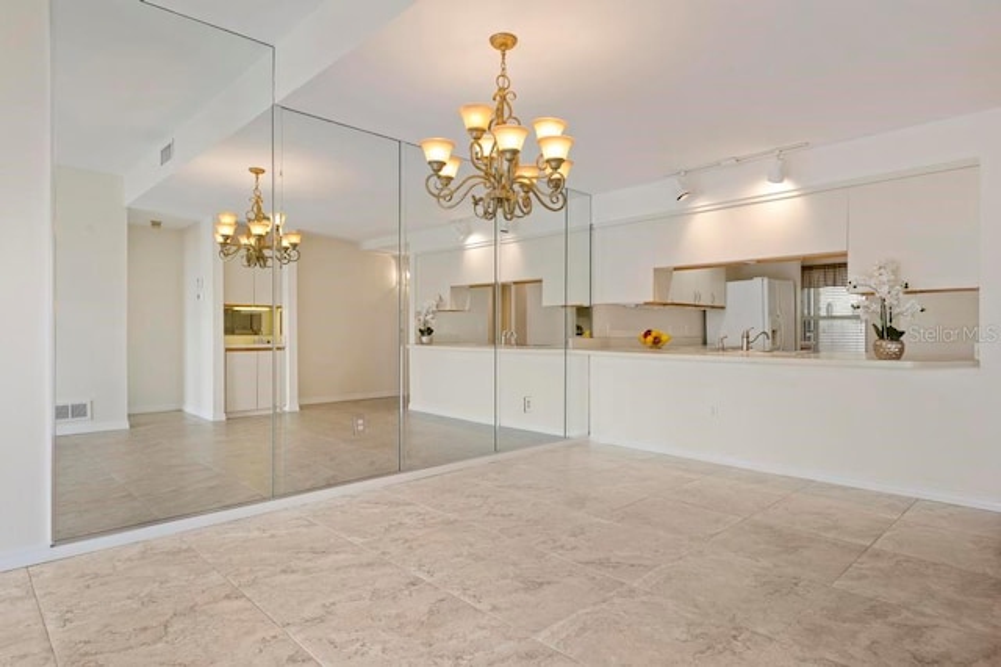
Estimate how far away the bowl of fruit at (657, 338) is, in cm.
654.3
